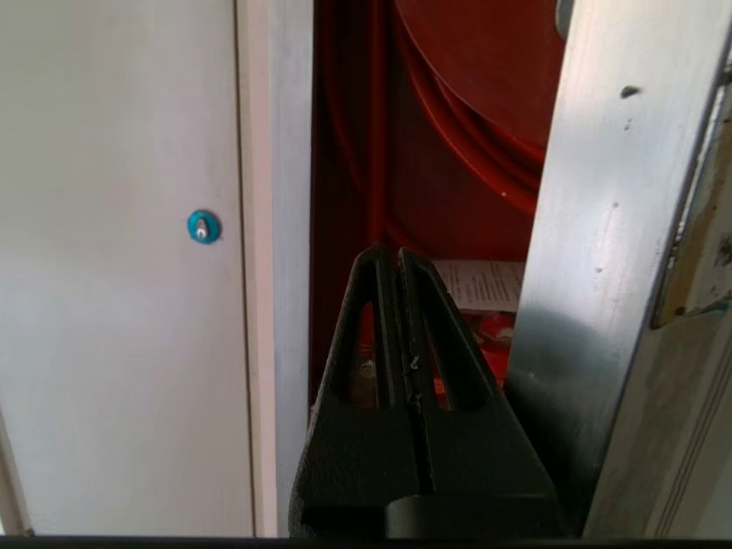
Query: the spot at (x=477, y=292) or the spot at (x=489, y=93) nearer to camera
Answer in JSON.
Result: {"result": "spot at (x=489, y=93)"}
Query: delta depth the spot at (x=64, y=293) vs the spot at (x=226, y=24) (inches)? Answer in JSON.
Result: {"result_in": 6.5}
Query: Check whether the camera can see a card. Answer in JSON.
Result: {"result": true}
